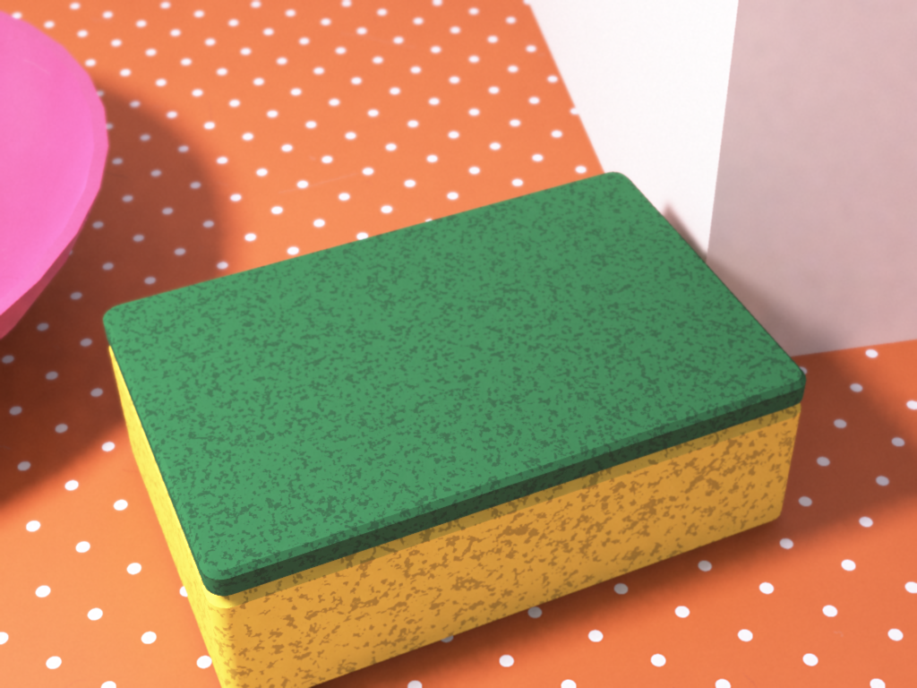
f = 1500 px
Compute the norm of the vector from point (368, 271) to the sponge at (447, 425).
4.5 cm

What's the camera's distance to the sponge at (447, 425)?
25.7 cm

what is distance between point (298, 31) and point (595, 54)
10.2 cm

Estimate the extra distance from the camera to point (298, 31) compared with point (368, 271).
14.2 cm

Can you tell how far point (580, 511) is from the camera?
26.0 cm

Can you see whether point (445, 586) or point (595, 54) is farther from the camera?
point (595, 54)

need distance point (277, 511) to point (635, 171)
14.3 cm

